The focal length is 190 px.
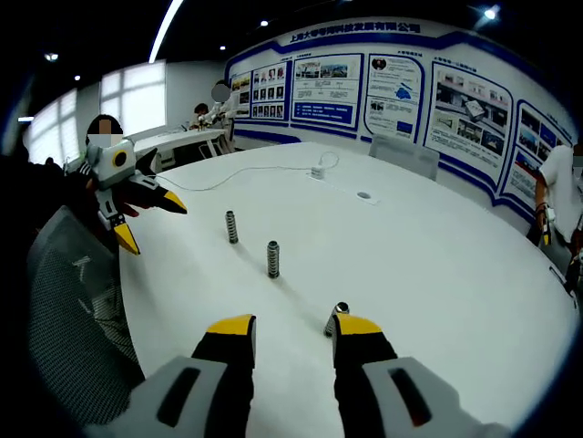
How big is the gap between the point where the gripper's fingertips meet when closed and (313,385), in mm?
100

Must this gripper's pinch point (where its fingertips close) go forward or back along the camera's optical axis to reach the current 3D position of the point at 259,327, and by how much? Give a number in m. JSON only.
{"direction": "forward", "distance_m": 0.072}

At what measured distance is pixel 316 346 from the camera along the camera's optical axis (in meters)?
0.181

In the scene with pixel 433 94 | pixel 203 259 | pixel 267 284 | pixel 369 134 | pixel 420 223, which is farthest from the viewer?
pixel 369 134

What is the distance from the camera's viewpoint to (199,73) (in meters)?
3.058

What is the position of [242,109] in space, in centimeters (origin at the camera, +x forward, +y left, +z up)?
(350.9, 113.4, 247.8)

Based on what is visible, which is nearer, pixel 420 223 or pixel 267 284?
pixel 267 284

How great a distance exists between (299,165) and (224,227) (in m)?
0.461

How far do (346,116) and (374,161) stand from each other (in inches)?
60.76

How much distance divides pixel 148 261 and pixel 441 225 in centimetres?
67.8

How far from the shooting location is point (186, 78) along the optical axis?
2.892m

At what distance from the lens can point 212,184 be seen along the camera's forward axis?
0.541 metres

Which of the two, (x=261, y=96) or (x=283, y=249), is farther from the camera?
(x=261, y=96)

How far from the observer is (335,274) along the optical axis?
0.275 meters

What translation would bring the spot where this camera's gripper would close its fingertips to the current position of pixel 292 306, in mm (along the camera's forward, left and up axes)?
(101, 7, -40)

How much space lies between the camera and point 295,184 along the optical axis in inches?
21.82

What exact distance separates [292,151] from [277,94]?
2.549 metres

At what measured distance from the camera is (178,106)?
3.153 meters

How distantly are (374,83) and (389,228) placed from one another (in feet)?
6.978

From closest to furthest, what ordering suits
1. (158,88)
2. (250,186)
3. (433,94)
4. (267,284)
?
(267,284)
(250,186)
(433,94)
(158,88)

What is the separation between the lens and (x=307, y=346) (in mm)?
180

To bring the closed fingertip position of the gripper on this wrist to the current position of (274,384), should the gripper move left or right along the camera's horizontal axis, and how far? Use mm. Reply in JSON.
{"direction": "left", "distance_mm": 24}

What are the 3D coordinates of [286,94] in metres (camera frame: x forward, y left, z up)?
(2.572, 0.141, 2.090)

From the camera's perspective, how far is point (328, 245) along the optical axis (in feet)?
1.080

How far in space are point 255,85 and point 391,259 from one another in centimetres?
395.3

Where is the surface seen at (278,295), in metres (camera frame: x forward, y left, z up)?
(0.239, 0.022, -0.092)

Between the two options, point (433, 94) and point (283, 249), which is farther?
point (433, 94)
